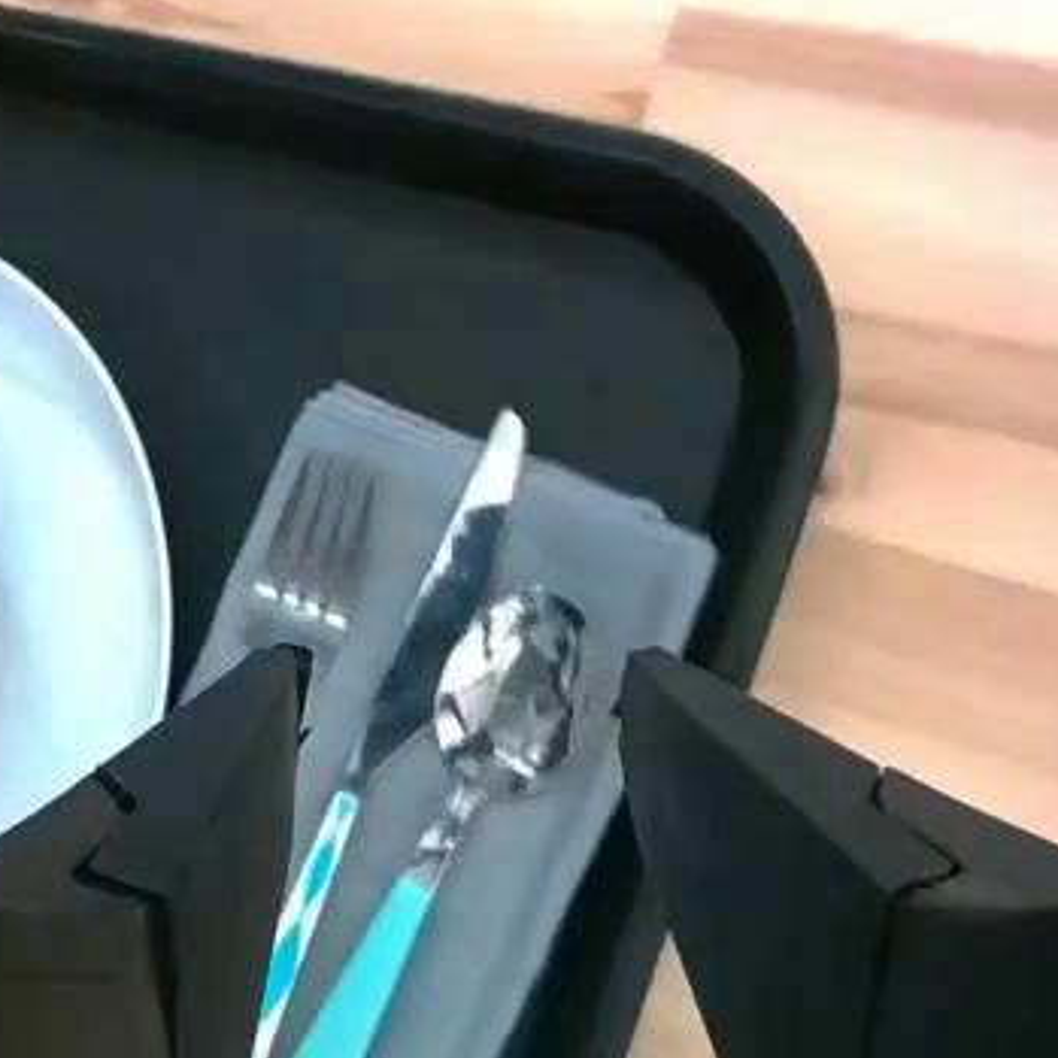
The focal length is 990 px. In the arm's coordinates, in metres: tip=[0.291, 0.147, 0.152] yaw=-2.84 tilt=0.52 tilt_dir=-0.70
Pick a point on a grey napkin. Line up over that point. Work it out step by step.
Grey napkin: at (635, 568)
Spot straight below the gripper: (611, 650)
Error right in the image ≈ 0.008 m
Error up in the image ≈ 0.022 m
Image right, in the arm's axes = (cos(yaw), sin(yaw)) = (cos(-2.84), sin(-2.84)) = (-0.955, -0.297)
Image up, in the arm's axes = (-sin(yaw), cos(yaw)) = (0.297, -0.955)
Move = error right × image right + error up × image up = 0.008 × (-0.955, -0.297) + 0.022 × (0.297, -0.955) = (-0.001, -0.023) m
Goal = tip + move = (0.291, 0.147) + (-0.001, -0.023) = (0.290, 0.124) m
Length of the move = √((-0.001)² + (-0.023)²) = 0.023 m
Lined up before the move (within 0.02 m)? 0.023 ≥ 0.02, so no
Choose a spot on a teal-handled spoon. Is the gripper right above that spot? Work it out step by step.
Teal-handled spoon: at (489, 674)
Spot straight below the gripper: (611, 650)
Error right in the image ≈ -0.029 m
Error up in the image ≈ -0.006 m
Image right, in the arm's axes = (cos(yaw), sin(yaw)) = (cos(-2.84), sin(-2.84)) = (-0.955, -0.297)
Image up, in the arm's axes = (-sin(yaw), cos(yaw)) = (0.297, -0.955)
Move = error right × image right + error up × image up = -0.029 × (-0.955, -0.297) + (-0.006) × (0.297, -0.955) = (0.026, 0.014) m
Goal = tip + move = (0.291, 0.147) + (0.026, 0.014) = (0.317, 0.161) m
Length of the move = √(0.026² + 0.014²) = 0.030 m
Lined up (within 0.02 m)? 0.030 ≥ 0.02, so no
